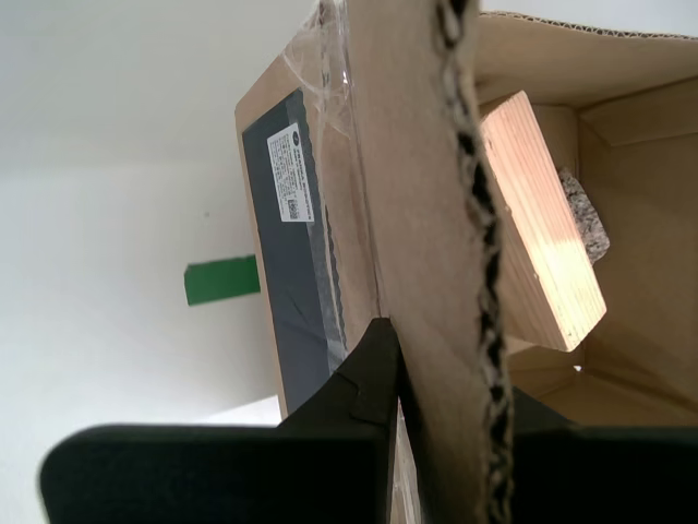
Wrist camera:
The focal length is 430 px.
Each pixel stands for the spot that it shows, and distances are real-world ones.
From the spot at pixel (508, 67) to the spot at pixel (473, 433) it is 169 millimeters.
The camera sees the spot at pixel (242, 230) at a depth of 205 millimeters.
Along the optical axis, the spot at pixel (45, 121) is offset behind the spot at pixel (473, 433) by 109 millimeters.
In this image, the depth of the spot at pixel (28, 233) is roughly 167 millimeters.
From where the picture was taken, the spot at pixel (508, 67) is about 179 millimeters away.
